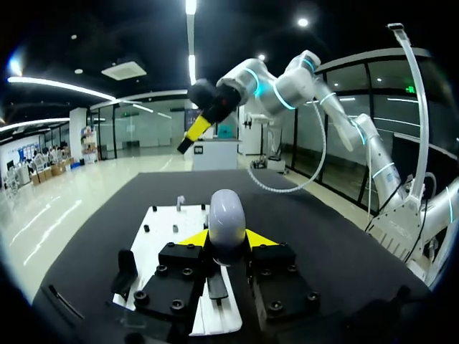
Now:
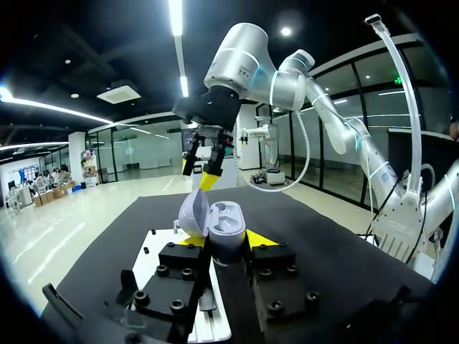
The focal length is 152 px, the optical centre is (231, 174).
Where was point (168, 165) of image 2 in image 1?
[169, 145]
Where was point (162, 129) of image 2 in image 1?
[165, 107]
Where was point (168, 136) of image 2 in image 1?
[171, 115]
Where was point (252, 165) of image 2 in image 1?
[253, 150]
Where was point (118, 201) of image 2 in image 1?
[116, 177]
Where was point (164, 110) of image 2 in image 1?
[169, 88]
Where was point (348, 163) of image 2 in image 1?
[350, 160]
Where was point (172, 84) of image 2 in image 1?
[179, 63]
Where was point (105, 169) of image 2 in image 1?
[104, 146]
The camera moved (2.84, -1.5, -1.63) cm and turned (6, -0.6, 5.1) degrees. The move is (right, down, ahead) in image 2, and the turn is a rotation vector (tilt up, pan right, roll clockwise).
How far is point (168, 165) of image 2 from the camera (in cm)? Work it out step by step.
Same point in image 1: (169, 145)
Lens distortion: too large to triangulate
Depth by eye ≈ 470.7 cm
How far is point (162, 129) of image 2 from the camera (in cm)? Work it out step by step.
Same point in image 1: (165, 107)
Lens distortion: too large to triangulate
Depth by eye ≈ 454.3 cm
